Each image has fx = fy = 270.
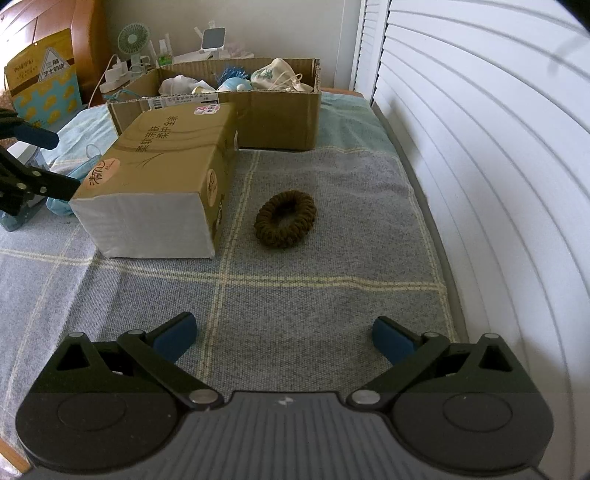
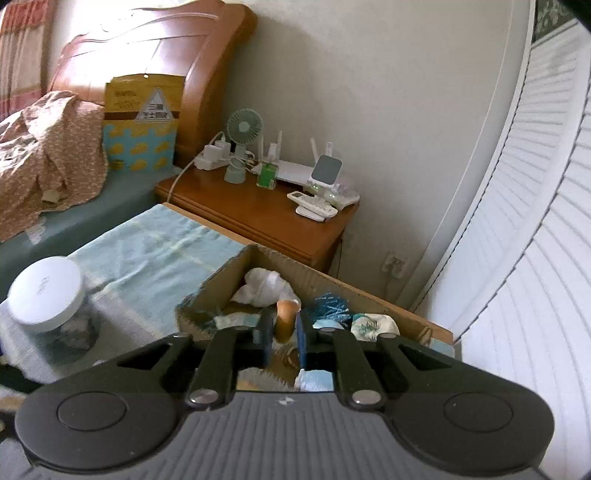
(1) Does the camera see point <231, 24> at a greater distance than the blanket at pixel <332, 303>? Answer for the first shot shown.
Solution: Yep.
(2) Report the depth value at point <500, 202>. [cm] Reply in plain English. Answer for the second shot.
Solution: The depth is 47.7 centimeters.
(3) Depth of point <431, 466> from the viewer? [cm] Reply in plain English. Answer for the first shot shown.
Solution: It's 3.1 centimeters away.
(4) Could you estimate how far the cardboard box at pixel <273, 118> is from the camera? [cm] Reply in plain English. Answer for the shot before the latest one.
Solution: The depth is 23.4 centimeters.
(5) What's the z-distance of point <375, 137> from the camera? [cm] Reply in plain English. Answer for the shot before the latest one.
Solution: 29.0 centimeters.
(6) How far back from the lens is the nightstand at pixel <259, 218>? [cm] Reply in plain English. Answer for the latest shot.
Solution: It's about 63.5 centimeters away.
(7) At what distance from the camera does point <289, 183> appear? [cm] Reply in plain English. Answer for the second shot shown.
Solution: Somewhere near 83.2 centimeters.
